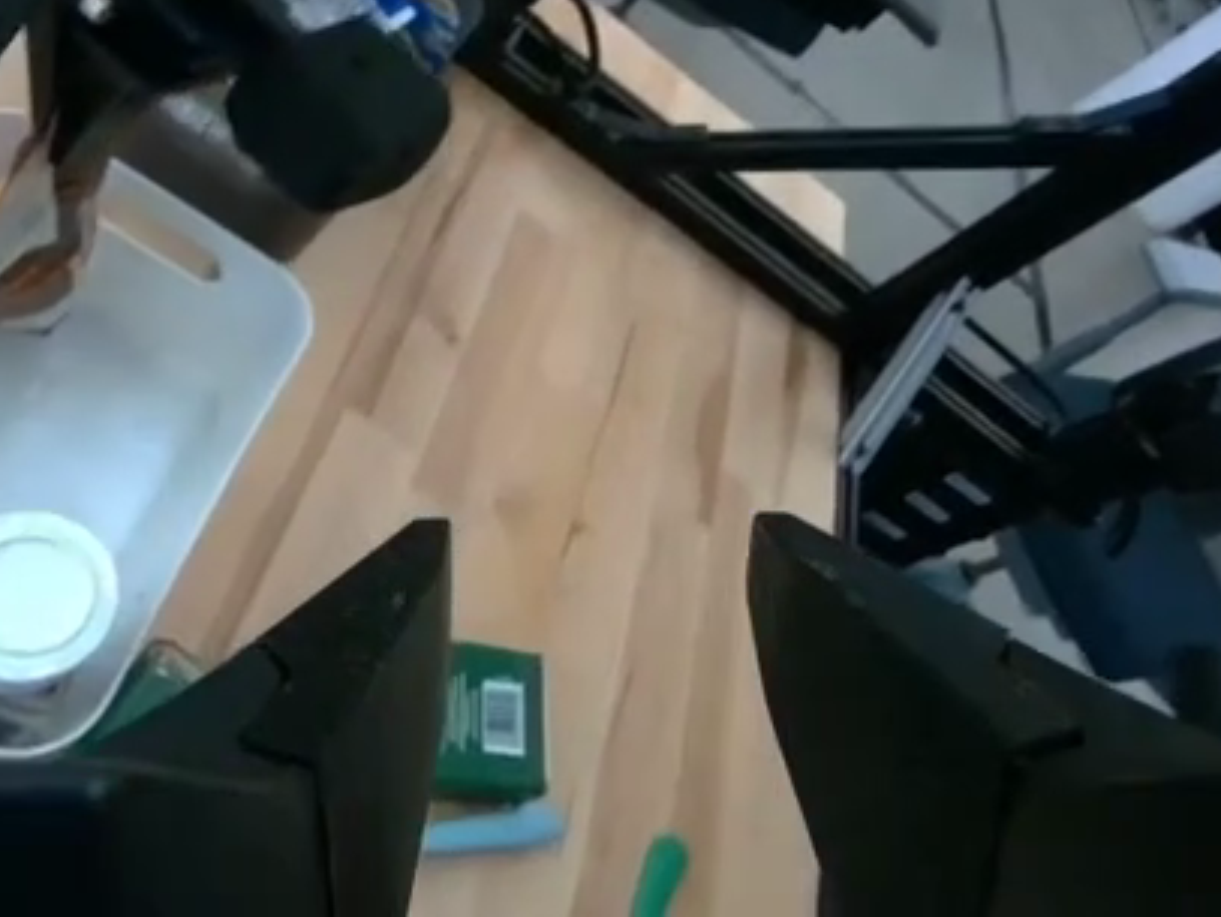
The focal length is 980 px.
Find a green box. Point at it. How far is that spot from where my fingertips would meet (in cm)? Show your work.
Where the fingertips would meet: at (607, 555), depth: about 11.0 cm
Green box: at (491, 765), depth: about 38.3 cm
Forward = object depth - fingertip depth = 38.3 - 11.0 = 27.3 cm
Right of the fingertips: about -2.0 cm
Down from the fingertips: about 13.1 cm
Straight-line distance = sqrt(forward^2 + right^2 + down^2) = sqrt(27.3^2 + (-2.0)^2 + 13.1^2) = 30.3 cm
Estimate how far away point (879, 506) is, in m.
0.83
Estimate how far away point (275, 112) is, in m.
0.25
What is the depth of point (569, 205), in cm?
63.2
